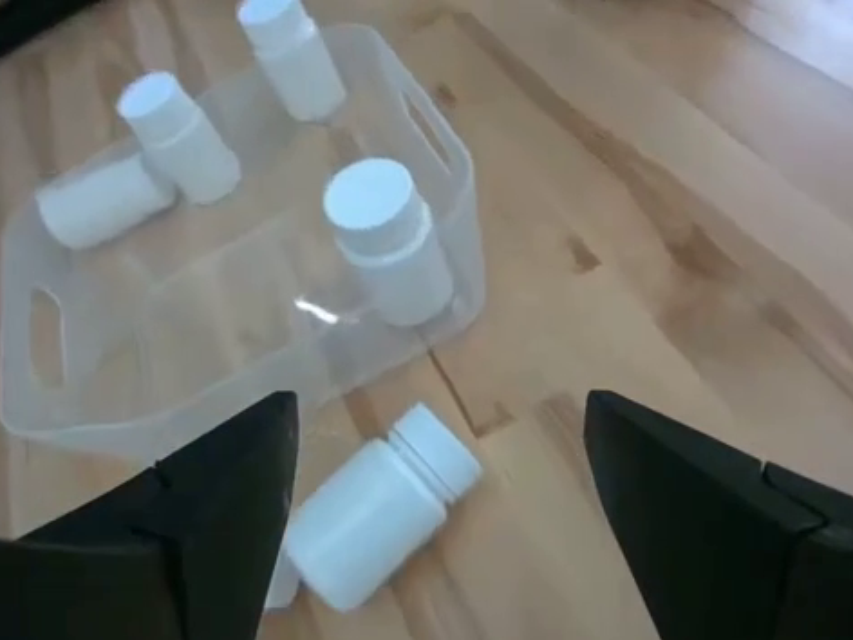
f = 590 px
What is the two-direction offset between the gripper axis and the bottle at 373,514, in mm? Roughly is fine. Spell it out. -> left: twenty millimetres and down: seventy-six millimetres
How much farther forward along the gripper's axis is the bottle at 373,514 than the fingertips, in mm? Roughly is fine. Spell it out. -> sixty-nine millimetres
For the white cap at 373,201, what's the left/right correction for the gripper, in mm? Roughly is fine. Spell it out. -> left: twenty-one millimetres
What's the remaining forward stroke to the white cap at 373,201, in mm? Roughly is fine. Spell it out. -> one hundred twenty-six millimetres
Vertical offset of the white cap at 373,201 w.r.t. gripper axis, end-effector frame. [mm] Roughly is fine. Spell it out. -> up: twenty millimetres
